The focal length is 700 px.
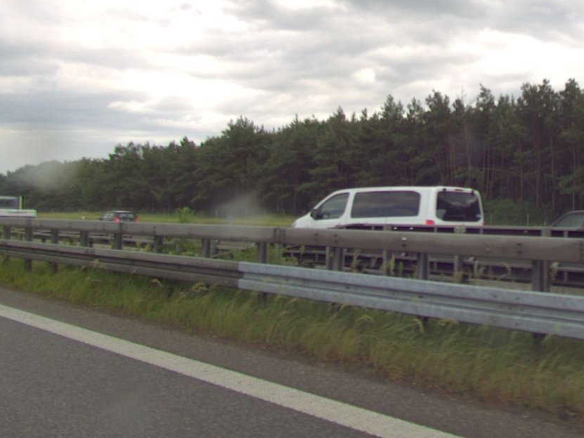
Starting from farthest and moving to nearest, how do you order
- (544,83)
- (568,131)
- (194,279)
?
(544,83) > (568,131) > (194,279)

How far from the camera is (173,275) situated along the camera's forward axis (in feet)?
31.7

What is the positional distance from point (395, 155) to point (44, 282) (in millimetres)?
54446

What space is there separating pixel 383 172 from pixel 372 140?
568 cm

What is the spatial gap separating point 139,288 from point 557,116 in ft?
162

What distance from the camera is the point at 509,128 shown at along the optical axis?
55.5 m

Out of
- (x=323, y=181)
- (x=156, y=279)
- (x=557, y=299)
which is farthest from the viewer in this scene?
(x=323, y=181)

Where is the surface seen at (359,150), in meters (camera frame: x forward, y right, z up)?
(71.12, 7.04, 6.71)

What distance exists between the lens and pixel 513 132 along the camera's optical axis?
54659mm

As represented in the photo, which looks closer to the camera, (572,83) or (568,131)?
(568,131)

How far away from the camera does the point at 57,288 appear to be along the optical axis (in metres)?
11.8

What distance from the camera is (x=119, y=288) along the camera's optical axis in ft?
35.9

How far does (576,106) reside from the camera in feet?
161

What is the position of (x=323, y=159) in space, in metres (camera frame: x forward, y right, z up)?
(77.60, 3.72, 6.35)

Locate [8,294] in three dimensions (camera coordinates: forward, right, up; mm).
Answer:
(12669, -4482, -1176)

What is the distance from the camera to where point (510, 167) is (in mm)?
62521

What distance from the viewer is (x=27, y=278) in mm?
13271

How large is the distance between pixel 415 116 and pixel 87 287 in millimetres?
64357

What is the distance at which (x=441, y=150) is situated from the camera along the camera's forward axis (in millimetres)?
61777

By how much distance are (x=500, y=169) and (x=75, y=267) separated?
52624mm

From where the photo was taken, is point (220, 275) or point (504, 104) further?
point (504, 104)

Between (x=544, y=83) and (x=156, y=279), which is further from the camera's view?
(x=544, y=83)

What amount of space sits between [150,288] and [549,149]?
48.9 meters
